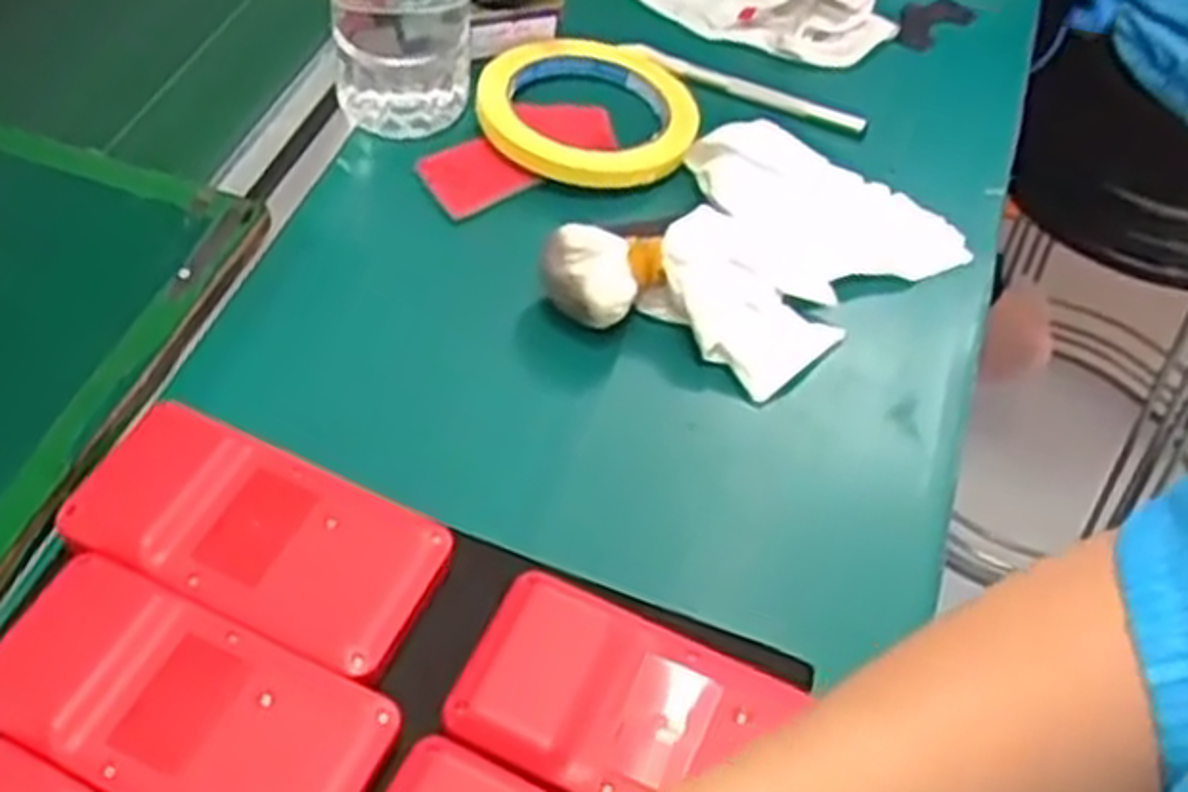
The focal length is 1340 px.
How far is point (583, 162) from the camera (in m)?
0.61
